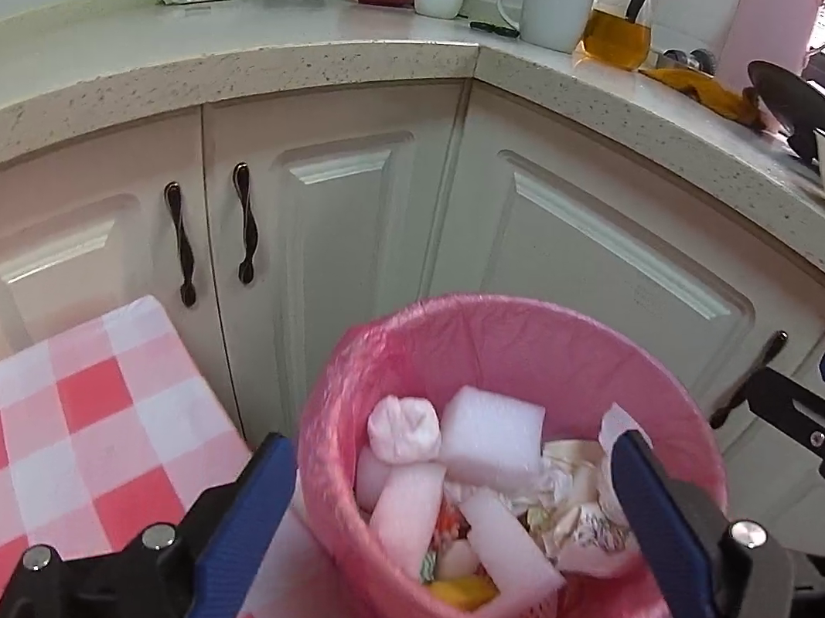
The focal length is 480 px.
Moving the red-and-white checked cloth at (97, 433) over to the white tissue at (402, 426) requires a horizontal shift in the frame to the right.
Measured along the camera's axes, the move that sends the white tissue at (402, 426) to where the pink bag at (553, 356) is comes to 0.11 meters right, 0.04 meters up and 0.06 meters forward.
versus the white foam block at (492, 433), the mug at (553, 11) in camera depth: farther
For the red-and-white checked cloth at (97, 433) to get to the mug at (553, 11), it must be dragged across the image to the right.
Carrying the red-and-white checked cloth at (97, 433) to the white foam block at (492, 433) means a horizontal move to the right in the frame.
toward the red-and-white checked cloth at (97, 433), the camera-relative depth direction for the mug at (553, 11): closer
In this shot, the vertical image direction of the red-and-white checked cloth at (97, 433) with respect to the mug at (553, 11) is down.
